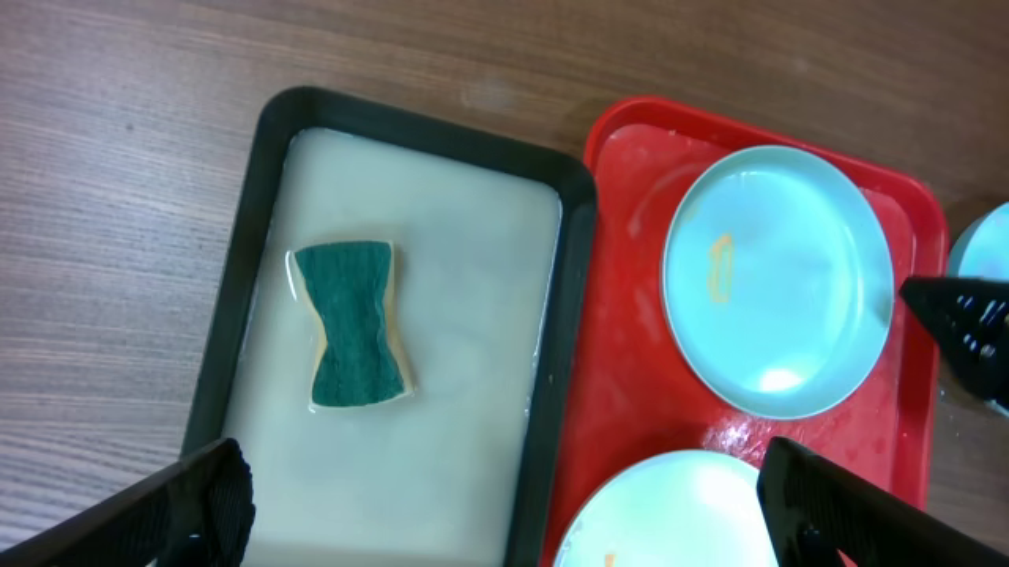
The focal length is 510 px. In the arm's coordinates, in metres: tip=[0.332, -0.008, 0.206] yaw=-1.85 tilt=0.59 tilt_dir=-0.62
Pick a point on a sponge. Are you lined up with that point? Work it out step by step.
Sponge: pixel (363, 377)
Spot straight below the gripper: (423, 374)
Offset right in the image ≈ -0.033 m
Offset up in the image ≈ 0.001 m
Image right, in the arm's axes = (cos(yaw), sin(yaw)) = (cos(-1.85), sin(-1.85)) = (-0.276, -0.961)
Image up, in the arm's axes = (-sin(yaw), cos(yaw)) = (0.961, -0.276)
Move = offset right × image right + offset up × image up = -0.033 × (-0.276, -0.961) + 0.001 × (0.961, -0.276) = (0.010, 0.031) m
New position = tip + move = (0.332, -0.008) + (0.010, 0.031) = (0.342, 0.023) m
Distance to move = √(0.010² + 0.031²) = 0.033 m
Lined up (within 0.02 m)? 0.033 ≥ 0.02, so no
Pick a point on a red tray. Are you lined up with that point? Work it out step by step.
Red tray: pixel (647, 411)
Spot straight below the gripper: (423, 374)
Offset right in the image ≈ 0.147 m
Offset up in the image ≈ -0.026 m
Image right, in the arm's axes = (cos(yaw), sin(yaw)) = (cos(-1.85), sin(-1.85)) = (-0.276, -0.961)
Image up, in the arm's axes = (-sin(yaw), cos(yaw)) = (0.961, -0.276)
Move = offset right × image right + offset up × image up = 0.147 × (-0.276, -0.961) + (-0.026) × (0.961, -0.276) = (-0.066, -0.134) m
New position = tip + move = (0.332, -0.008) + (-0.066, -0.134) = (0.266, -0.142) m
Distance to move = √((-0.066)² + (-0.134)²) = 0.149 m
Lined up (within 0.02 m)? 0.149 ≥ 0.02, so no
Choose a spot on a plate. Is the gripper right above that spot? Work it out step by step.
Plate: pixel (776, 260)
Spot straight below the gripper: (423, 374)
Offset right in the image ≈ 0.248 m
Offset up in the image ≈ 0.079 m
Image right, in the arm's axes = (cos(yaw), sin(yaw)) = (cos(-1.85), sin(-1.85)) = (-0.276, -0.961)
Image up, in the arm's axes = (-sin(yaw), cos(yaw)) = (0.961, -0.276)
Move = offset right × image right + offset up × image up = 0.248 × (-0.276, -0.961) + 0.079 × (0.961, -0.276) = (0.007, -0.260) m
New position = tip + move = (0.332, -0.008) + (0.007, -0.260) = (0.339, -0.268) m
Distance to move = √(0.007² + (-0.260)²) = 0.260 m
Lined up (within 0.02 m)? 0.260 ≥ 0.02, so no
